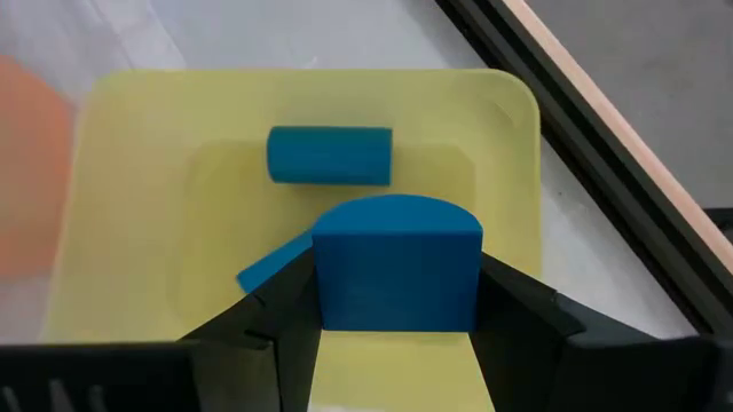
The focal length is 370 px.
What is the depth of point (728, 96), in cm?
91.0
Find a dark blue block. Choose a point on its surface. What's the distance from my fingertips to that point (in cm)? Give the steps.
Where the fingertips would meet: pixel (400, 267), depth ≈ 10.9 cm
Dark blue block: pixel (394, 266), depth ≈ 8.6 cm
Ahead = object depth - fingertip depth = 8.6 - 10.9 = -2.3 cm
Right of the fingertips ≈ -0.4 cm
Down from the fingertips ≈ -0.4 cm
Straight-line distance = √(ahead² + right² + down²) = √((-2.3)² + (-0.4)² + (-0.4)²) = 2.4 cm
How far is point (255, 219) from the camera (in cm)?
21.1
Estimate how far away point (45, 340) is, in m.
0.138
